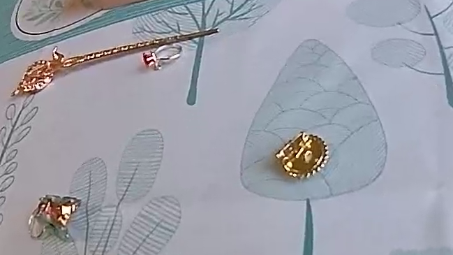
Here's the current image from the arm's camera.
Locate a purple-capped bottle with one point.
Can't see any purple-capped bottle.
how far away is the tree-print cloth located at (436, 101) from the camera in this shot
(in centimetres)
15.9 cm.
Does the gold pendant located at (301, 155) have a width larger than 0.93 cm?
Yep.
